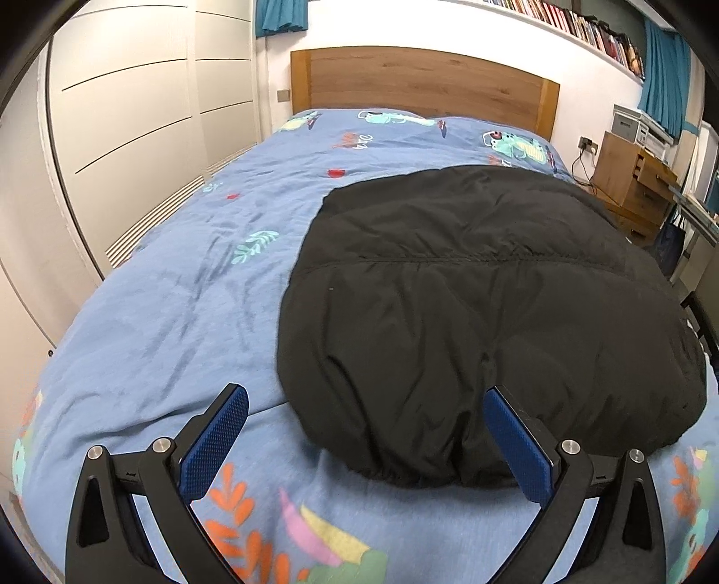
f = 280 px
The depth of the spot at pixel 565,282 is 6.5 in.
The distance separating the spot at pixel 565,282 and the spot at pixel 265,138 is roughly 76.0 in.
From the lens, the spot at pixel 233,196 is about 21.7 in away.
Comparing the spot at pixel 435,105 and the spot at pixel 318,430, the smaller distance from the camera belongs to the spot at pixel 318,430.
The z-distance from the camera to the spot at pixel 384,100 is 48.6 in.
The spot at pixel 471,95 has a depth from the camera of 44.0 in.
